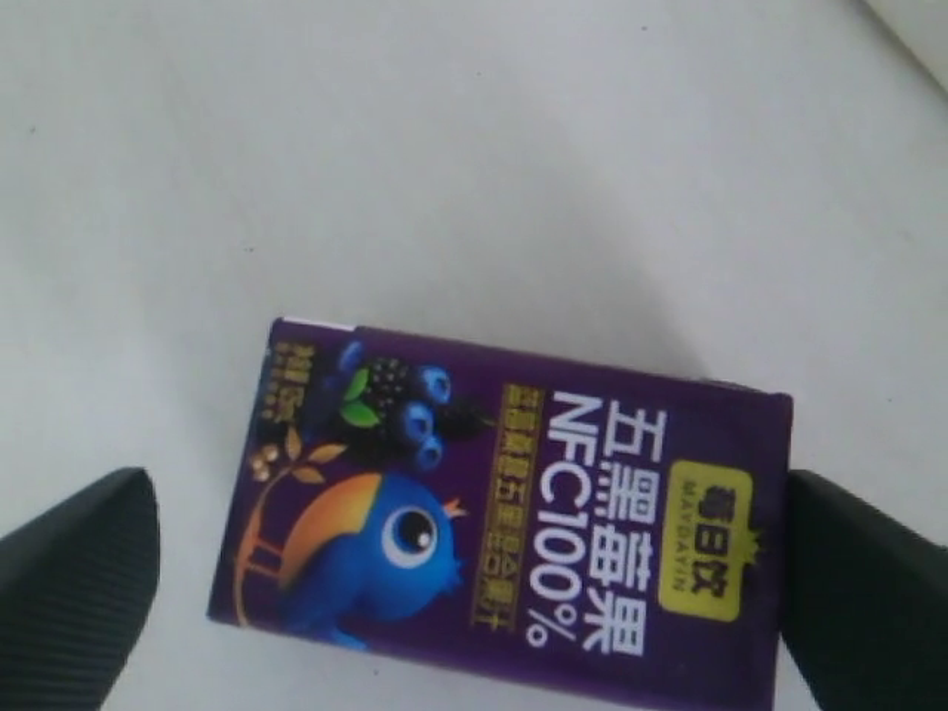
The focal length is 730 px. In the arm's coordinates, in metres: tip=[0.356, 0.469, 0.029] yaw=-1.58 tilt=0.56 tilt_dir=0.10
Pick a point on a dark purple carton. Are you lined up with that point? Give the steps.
Dark purple carton: at (504, 519)
Spot straight below the gripper: (468, 518)
Offset right in the picture ≈ 0.006 m
Offset up in the picture ≈ 0.000 m
Picture right, in the arm's axes = (cos(yaw), sin(yaw)) = (cos(-1.58), sin(-1.58)) = (-0.009, -1.000)
Picture up, in the arm's axes = (-sin(yaw), cos(yaw)) = (1.000, -0.009)
Move = offset right * picture right + offset up * picture up = 0.006 * (-0.009, -1.000) + 0.000 * (1.000, -0.009) = (0.000, -0.006) m
New position = tip + move = (0.356, 0.469) + (0.000, -0.006) = (0.356, 0.463) m
Length of the move = sqrt(0.000^2 + (-0.006)^2) = 0.006 m
Lined up (within 0.02 m)? 0.006 < 0.02, so yes
